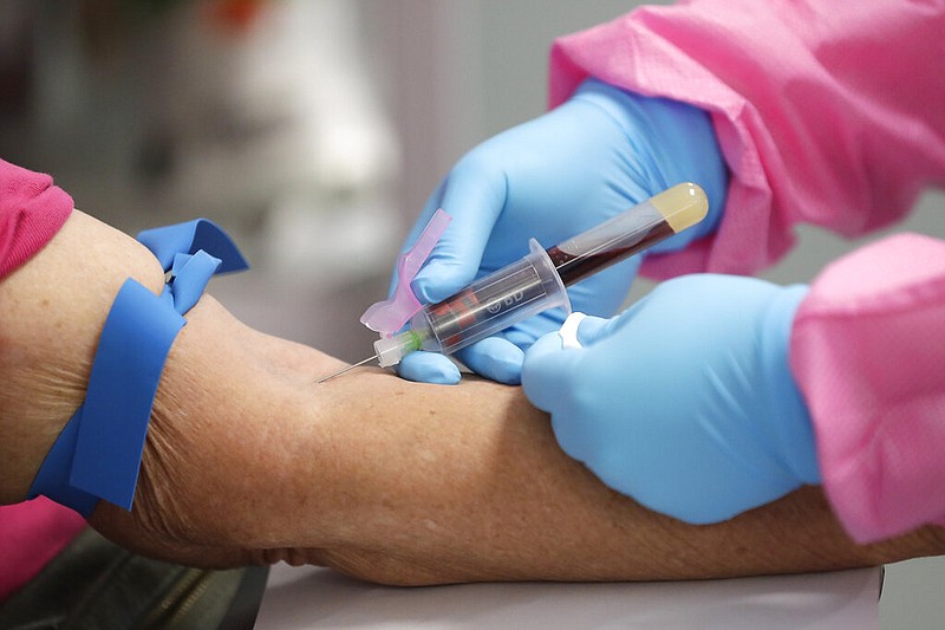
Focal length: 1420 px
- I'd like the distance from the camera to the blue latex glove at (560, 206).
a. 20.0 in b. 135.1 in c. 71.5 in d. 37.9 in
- a
